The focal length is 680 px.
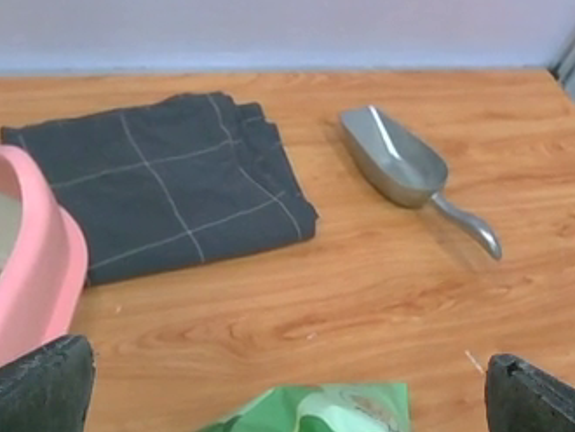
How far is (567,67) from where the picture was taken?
101.7 centimetres

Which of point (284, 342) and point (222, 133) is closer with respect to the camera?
point (284, 342)

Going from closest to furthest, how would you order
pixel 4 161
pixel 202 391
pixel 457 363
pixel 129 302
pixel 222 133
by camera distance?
pixel 4 161
pixel 202 391
pixel 129 302
pixel 457 363
pixel 222 133

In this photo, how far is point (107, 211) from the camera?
1.930 ft

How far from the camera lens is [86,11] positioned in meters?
0.707

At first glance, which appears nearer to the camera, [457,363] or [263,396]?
[263,396]

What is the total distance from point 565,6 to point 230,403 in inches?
28.87

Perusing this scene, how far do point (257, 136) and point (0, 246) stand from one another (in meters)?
0.286

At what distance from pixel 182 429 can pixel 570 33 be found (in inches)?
31.77

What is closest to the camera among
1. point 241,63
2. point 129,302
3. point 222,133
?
point 129,302

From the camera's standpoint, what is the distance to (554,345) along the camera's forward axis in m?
0.653

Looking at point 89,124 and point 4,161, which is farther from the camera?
point 89,124

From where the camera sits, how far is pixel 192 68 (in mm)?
790

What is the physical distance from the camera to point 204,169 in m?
0.649

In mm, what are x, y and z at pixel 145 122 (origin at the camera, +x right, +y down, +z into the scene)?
(-137, -89, 667)

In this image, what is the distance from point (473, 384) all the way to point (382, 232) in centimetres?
17.8

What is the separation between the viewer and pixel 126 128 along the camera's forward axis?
657 mm

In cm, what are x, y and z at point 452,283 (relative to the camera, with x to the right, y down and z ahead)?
(16.3, 6.7, 67.3)

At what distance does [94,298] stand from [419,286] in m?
0.303

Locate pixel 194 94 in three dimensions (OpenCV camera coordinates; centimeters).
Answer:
(-9.4, -12.1, 70.3)

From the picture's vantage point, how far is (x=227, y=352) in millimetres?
554

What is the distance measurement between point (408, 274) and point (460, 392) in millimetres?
129

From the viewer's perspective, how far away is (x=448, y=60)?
945 mm
